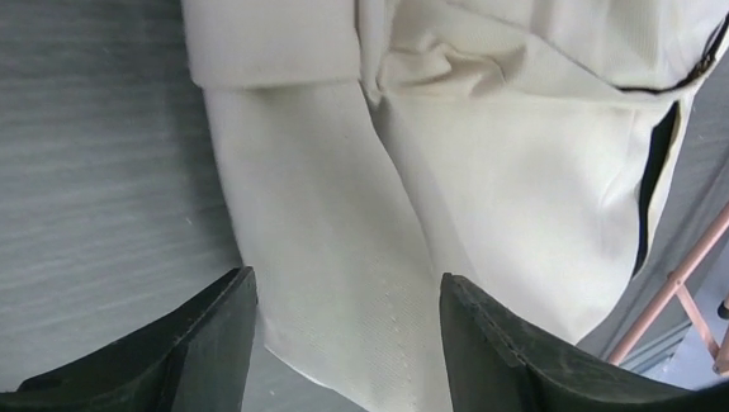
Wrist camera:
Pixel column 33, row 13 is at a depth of 14.8cm.
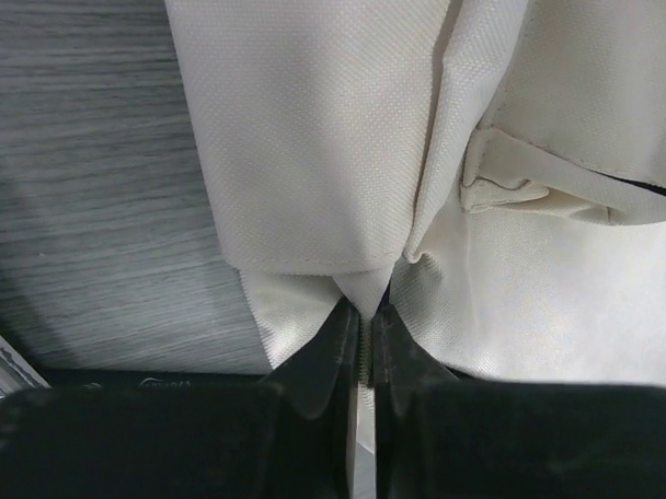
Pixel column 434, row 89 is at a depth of 10.3cm.
